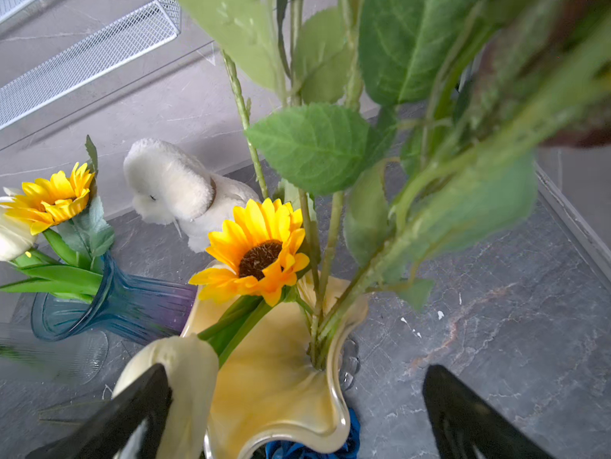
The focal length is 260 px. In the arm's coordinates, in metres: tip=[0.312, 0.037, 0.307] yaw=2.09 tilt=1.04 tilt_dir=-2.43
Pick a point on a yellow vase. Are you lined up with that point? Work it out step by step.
Yellow vase: at (251, 419)
Spot straight below the gripper: (339, 383)
Error right in the image ≈ -0.060 m
Error up in the image ≈ -0.018 m
Image right, in the arm's axes = (cos(yaw), sin(yaw)) = (cos(2.09), sin(2.09)) = (-0.496, 0.868)
Image up, in the arm's axes = (-sin(yaw), cos(yaw)) = (-0.868, -0.496)
Move = error right * image right + error up * image up = -0.060 * (-0.496, 0.868) + (-0.018) * (-0.868, -0.496) = (0.045, -0.043) m
Goal = tip + move = (0.312, 0.037) + (0.045, -0.043) = (0.357, -0.006) m
Distance to move = sqrt(0.045^2 + (-0.043)^2) = 0.062 m
Lined up (within 0.02 m)? 0.062 >= 0.02, so no
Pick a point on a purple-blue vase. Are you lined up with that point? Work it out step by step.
Purple-blue vase: at (138, 307)
Spot straight below the gripper: (339, 383)
Error right in the image ≈ -0.250 m
Error up in the image ≈ 0.076 m
Image right, in the arm's axes = (cos(yaw), sin(yaw)) = (cos(2.09), sin(2.09)) = (-0.496, 0.868)
Image up, in the arm's axes = (-sin(yaw), cos(yaw)) = (-0.868, -0.496)
Move = error right * image right + error up * image up = -0.250 * (-0.496, 0.868) + 0.076 * (-0.868, -0.496) = (0.058, -0.255) m
Goal = tip + move = (0.312, 0.037) + (0.058, -0.255) = (0.370, -0.218) m
Distance to move = sqrt(0.058^2 + (-0.255)^2) = 0.262 m
Lined up (within 0.02 m)? 0.262 >= 0.02, so no
